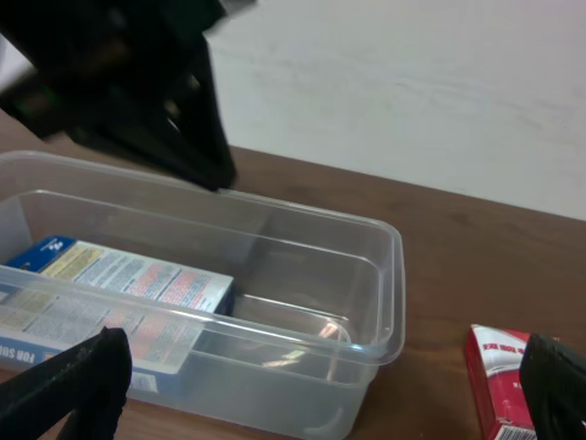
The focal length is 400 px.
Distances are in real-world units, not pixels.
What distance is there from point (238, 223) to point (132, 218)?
0.095 metres

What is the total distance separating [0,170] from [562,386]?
378 millimetres

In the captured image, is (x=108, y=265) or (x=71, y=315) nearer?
(x=71, y=315)

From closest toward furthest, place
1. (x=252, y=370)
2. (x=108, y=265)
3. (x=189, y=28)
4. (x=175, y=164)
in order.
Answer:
(x=189, y=28) < (x=175, y=164) < (x=252, y=370) < (x=108, y=265)

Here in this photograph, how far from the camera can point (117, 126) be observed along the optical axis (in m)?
0.176

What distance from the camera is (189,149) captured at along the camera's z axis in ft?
0.674

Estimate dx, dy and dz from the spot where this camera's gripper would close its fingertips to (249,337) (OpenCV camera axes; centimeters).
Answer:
(-2.9, 2.6, 11.2)

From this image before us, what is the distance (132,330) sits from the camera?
0.768ft

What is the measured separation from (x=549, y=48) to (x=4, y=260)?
24.25 inches

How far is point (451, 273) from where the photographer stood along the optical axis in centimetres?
41.9

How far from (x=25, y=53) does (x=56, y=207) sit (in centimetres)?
22.7

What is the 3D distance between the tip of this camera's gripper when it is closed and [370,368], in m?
0.122

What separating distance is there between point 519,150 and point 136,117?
52.6cm

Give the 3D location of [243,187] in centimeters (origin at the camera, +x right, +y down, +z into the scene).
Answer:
(-6.4, -4.3, 53.1)

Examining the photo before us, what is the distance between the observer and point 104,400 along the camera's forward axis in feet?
0.291

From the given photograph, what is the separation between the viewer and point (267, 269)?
1.115 feet

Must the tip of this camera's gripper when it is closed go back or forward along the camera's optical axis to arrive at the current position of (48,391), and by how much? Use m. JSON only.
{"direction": "back", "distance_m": 0.023}

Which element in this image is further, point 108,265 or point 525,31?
point 525,31

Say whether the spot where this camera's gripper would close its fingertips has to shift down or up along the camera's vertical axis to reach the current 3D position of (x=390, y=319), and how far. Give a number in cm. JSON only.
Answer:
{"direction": "down", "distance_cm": 2.2}

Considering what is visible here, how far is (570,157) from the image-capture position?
0.514m

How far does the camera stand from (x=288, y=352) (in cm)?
20.9

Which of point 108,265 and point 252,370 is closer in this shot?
point 252,370

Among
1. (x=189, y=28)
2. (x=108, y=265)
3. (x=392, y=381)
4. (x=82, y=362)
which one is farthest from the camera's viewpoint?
(x=108, y=265)

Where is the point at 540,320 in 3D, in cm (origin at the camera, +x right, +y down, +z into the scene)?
(24.2, 9.9, 36.6)

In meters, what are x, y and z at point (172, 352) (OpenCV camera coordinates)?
(-0.069, 0.077, 0.235)

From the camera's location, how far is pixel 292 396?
23.1cm

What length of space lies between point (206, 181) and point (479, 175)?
468 mm
